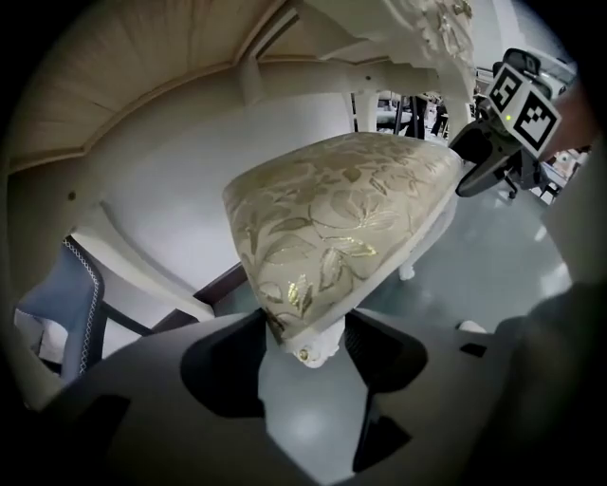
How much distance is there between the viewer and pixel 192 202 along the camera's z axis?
1.118ft

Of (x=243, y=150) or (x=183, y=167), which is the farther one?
(x=243, y=150)

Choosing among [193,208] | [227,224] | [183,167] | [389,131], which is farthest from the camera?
[389,131]

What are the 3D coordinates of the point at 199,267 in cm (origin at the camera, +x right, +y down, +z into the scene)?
(-36.8, 9.0, 44.1)

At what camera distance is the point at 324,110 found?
16.93 inches

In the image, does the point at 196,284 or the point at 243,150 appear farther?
the point at 196,284

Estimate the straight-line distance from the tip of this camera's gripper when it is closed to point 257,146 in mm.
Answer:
454

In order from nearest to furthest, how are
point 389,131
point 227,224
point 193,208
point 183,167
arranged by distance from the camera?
point 183,167, point 193,208, point 227,224, point 389,131

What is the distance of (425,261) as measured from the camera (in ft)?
1.25

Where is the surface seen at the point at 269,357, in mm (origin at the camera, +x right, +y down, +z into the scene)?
(-88, 308, 314)

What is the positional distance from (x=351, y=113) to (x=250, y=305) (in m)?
0.91

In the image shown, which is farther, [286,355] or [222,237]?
[222,237]

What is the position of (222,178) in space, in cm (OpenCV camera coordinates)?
(-23.5, -18.4, 36.5)

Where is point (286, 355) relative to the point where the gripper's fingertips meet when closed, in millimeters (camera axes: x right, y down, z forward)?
(-49, 242, 202)

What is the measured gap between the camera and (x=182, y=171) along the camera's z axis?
11.28 inches

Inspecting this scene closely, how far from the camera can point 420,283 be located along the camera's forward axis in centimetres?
34.4

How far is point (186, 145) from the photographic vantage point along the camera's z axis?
0.26 m

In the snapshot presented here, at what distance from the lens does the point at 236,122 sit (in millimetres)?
301

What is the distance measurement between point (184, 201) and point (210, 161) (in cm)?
13.3

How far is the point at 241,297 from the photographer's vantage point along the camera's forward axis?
53.2 cm

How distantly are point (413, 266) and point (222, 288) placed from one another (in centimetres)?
71.4

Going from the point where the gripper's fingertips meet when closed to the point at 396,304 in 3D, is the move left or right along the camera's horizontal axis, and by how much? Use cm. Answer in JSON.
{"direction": "right", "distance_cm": 24.9}

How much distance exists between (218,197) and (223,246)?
175mm

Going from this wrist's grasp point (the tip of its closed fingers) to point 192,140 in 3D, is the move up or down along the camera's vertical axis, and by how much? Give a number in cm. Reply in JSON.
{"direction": "up", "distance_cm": 31.0}

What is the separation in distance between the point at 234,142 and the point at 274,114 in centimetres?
15.1

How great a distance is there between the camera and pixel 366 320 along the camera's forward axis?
0.215 feet

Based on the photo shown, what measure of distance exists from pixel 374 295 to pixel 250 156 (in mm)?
544
